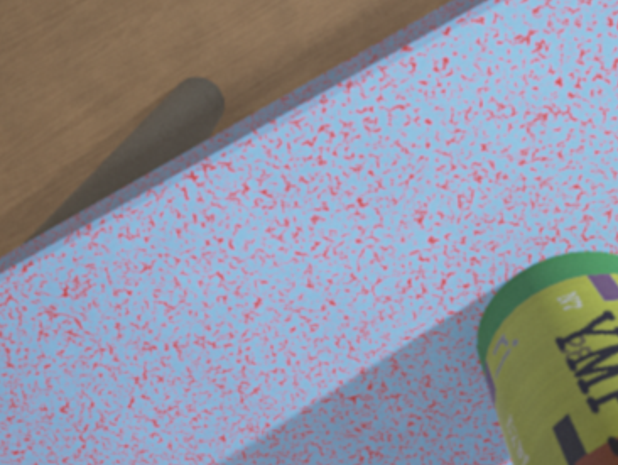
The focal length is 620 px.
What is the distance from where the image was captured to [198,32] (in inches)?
40.37

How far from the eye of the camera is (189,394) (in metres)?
0.231

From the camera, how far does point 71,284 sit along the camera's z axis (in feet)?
0.693

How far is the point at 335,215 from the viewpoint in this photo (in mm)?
196

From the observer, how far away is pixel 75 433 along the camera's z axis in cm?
24.2

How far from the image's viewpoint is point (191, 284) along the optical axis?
20.9cm

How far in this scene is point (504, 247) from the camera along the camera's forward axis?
198mm

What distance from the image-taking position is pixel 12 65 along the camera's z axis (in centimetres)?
106.3

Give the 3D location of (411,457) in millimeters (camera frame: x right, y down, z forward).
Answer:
(40, 89, 241)

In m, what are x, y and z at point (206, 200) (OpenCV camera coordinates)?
(-0.032, -0.010, 0.195)

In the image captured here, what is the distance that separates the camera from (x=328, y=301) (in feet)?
0.690
